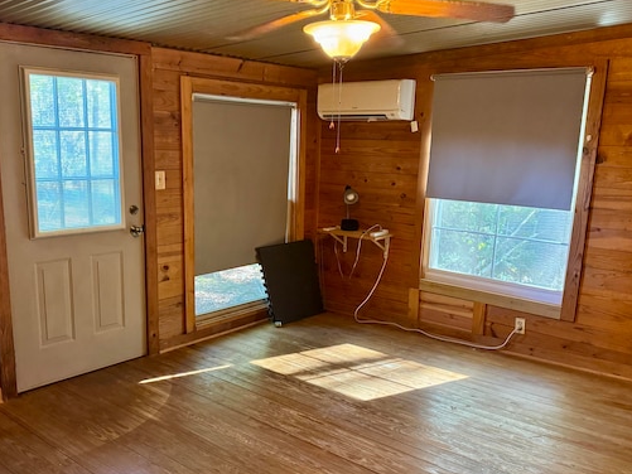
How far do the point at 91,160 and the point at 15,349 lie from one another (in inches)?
48.5

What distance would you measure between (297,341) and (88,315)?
5.16 feet

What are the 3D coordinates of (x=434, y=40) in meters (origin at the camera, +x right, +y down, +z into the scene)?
(0.78, -1.30, 3.69)

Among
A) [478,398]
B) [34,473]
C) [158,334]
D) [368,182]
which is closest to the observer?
[34,473]

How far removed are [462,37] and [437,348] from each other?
222 cm

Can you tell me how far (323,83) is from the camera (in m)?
4.79

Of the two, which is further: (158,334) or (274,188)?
(274,188)

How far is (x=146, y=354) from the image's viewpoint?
12.7ft

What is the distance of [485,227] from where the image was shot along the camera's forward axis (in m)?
4.16

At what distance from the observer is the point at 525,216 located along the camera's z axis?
3.95 metres

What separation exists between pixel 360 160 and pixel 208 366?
7.11ft

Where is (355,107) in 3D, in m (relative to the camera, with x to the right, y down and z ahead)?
(0.31, -1.04, 4.44)

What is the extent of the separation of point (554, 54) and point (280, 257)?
2.57m

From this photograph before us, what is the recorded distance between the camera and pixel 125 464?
252 cm

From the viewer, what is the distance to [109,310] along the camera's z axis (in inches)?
142

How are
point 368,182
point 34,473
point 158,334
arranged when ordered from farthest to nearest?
point 368,182 → point 158,334 → point 34,473

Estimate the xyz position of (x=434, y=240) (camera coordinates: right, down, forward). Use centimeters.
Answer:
(96, 3, 444)

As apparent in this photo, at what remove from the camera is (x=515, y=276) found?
4063 mm

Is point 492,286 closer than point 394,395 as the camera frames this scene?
No

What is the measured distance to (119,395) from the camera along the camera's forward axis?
3.23 metres

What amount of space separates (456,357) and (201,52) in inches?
114

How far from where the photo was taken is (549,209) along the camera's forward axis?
3.79m

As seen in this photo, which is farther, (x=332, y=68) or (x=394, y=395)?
(x=332, y=68)
